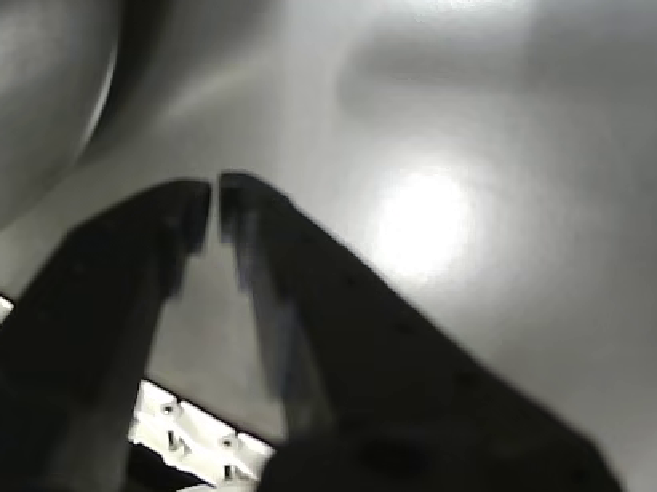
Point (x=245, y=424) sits 221 mm from the camera.
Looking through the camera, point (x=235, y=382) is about 212 mm away.
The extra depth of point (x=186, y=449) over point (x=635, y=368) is 92 mm.
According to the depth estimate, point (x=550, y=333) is 149 mm from the camera.
